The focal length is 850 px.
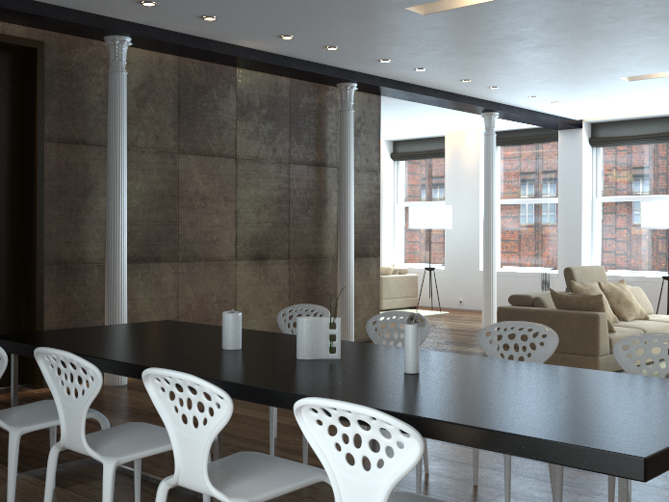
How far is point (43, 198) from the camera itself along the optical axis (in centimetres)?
682

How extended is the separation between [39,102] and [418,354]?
4.69 meters

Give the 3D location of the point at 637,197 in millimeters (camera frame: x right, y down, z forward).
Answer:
(4513, -807, 12889)

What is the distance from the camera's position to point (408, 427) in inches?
82.6

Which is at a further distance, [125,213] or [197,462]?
[125,213]

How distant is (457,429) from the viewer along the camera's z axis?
7.92 ft

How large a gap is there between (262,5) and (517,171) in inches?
339

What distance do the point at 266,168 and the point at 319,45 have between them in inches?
57.8

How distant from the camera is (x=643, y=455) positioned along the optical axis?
209cm

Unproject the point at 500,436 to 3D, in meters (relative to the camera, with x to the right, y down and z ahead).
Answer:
(0.44, 0.50, 2.33)

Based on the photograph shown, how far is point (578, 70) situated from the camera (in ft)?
29.7

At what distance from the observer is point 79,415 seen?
3.16 metres

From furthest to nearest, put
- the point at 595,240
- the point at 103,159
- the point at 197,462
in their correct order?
the point at 595,240 > the point at 103,159 > the point at 197,462

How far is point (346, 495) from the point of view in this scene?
2.30 metres

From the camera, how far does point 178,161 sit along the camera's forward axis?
785 centimetres

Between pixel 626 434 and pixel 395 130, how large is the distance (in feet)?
40.0

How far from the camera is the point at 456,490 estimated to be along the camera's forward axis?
14.0ft

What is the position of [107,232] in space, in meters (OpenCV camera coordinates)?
(-1.89, -0.15, 7.04)

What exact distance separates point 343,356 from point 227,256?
4746 mm

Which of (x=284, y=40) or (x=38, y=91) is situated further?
(x=284, y=40)

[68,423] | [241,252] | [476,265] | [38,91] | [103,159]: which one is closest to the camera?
[68,423]

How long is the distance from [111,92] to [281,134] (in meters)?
2.27

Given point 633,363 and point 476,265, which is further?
point 476,265
